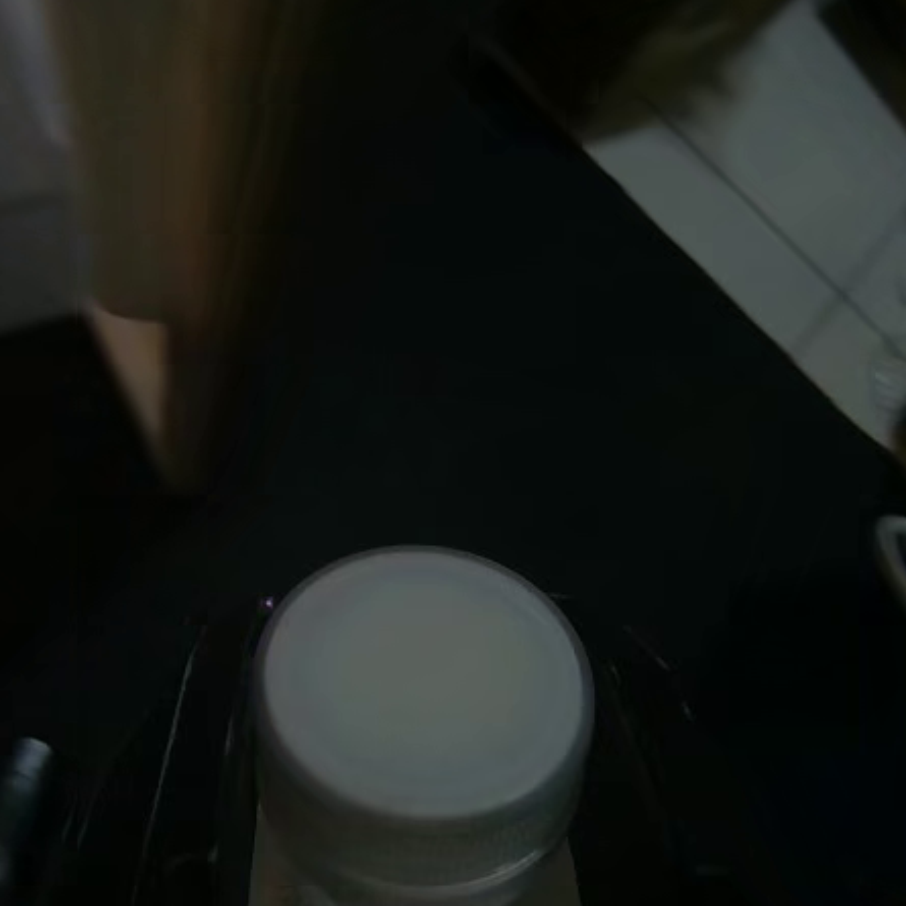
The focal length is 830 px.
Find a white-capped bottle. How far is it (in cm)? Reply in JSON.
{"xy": [426, 717], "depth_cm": 7.7}
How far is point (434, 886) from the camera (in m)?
0.07
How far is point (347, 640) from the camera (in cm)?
8.3
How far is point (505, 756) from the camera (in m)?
0.07
